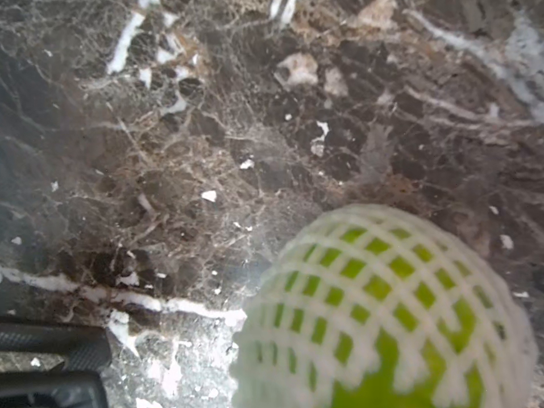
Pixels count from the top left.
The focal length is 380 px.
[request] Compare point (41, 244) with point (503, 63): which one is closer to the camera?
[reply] point (503, 63)
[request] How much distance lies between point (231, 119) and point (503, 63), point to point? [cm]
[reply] 10.5
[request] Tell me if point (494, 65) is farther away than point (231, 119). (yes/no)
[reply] No
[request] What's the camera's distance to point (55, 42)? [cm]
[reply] 17.8
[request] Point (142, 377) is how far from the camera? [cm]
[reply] 17.9
